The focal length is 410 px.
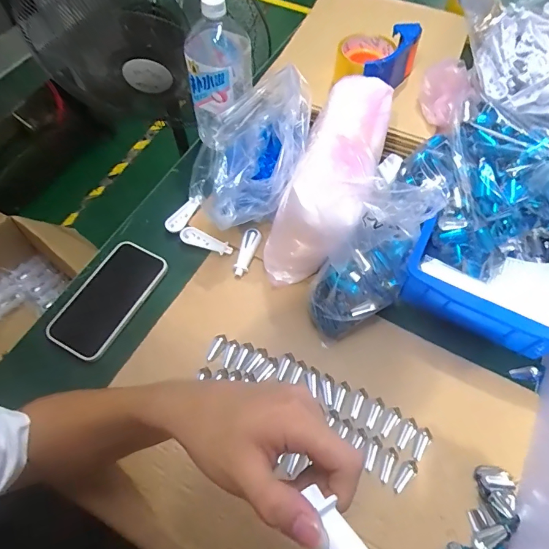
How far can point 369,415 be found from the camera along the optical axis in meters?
0.479

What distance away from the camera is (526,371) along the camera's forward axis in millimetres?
505

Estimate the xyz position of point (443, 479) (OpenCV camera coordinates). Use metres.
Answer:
(0.189, 0.229, 0.453)

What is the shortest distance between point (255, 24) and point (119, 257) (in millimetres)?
575

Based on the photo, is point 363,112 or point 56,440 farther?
point 363,112

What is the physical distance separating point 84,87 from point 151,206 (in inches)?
20.38

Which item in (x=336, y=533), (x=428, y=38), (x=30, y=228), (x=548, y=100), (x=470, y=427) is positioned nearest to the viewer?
(x=336, y=533)

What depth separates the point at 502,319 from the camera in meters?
0.479

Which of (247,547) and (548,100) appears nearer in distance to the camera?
(247,547)

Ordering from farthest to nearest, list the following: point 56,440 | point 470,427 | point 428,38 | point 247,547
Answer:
point 428,38 → point 470,427 → point 247,547 → point 56,440

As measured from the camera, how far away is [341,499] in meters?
0.221

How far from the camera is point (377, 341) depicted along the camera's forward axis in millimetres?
526

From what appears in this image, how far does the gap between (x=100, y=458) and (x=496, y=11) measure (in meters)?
0.732

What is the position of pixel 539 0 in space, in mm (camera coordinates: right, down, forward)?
(382, -394, 585)

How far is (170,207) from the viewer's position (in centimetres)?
61.7

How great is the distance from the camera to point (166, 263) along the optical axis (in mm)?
566

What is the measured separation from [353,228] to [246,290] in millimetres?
183

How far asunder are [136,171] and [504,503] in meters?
1.639

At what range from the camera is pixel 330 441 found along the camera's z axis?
8.87 inches

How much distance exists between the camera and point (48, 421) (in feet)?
1.213

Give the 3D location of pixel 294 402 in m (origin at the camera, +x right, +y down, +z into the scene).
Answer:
(0.011, 0.074, 0.233)

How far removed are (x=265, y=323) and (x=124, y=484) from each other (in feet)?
0.783
